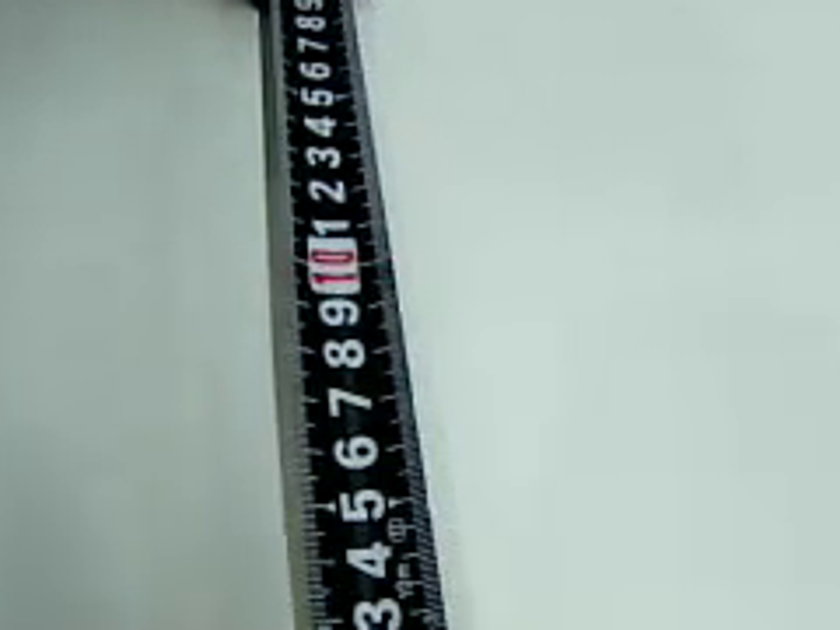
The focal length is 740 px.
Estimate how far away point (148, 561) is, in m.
0.138
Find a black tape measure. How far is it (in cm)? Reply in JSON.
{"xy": [365, 544], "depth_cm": 12.7}
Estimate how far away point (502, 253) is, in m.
0.164
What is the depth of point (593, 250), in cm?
16.5
